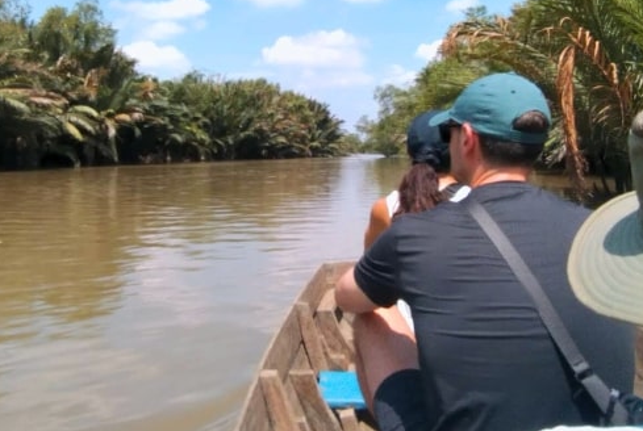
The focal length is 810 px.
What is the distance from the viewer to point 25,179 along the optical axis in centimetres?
2679

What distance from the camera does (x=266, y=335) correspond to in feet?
21.6

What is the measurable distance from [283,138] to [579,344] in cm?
6448

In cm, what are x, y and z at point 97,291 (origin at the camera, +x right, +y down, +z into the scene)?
(-219, 73, 803)

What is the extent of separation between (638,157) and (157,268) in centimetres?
866

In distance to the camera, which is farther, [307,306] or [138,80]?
[138,80]

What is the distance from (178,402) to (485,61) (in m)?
10.5

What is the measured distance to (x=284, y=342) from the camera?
12.9 ft

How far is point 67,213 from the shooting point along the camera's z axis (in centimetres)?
1532

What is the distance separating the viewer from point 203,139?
49.3 meters

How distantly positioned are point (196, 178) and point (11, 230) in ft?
58.9

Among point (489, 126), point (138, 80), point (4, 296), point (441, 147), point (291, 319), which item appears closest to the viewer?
point (489, 126)

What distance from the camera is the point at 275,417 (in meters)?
3.12

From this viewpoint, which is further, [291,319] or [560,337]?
[291,319]

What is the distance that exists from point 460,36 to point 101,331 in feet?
23.4

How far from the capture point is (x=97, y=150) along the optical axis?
4078 centimetres

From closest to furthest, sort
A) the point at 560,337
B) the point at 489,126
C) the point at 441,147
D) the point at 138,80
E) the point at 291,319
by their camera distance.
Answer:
the point at 560,337 < the point at 489,126 < the point at 441,147 < the point at 291,319 < the point at 138,80

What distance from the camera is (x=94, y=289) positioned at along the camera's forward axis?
26.5 feet

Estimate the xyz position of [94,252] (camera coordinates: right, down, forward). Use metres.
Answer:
(-2.92, 0.47, 10.46)

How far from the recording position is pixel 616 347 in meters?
1.95

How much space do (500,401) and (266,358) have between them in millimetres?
1774

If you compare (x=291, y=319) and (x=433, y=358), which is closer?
(x=433, y=358)

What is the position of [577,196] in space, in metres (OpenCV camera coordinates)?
(3.70, -0.29, 11.71)
